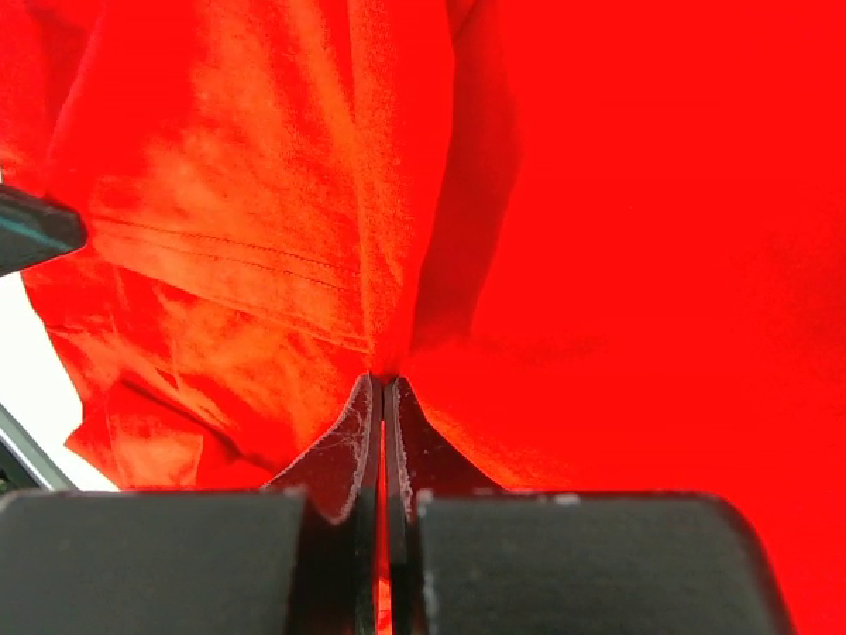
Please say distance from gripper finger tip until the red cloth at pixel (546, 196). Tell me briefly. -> 6.4 centimeters in a straight line.
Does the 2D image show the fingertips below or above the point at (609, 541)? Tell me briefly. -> The fingertips appear above the point at (609, 541) in the 2D image.
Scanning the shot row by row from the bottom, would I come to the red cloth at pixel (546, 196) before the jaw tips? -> No.
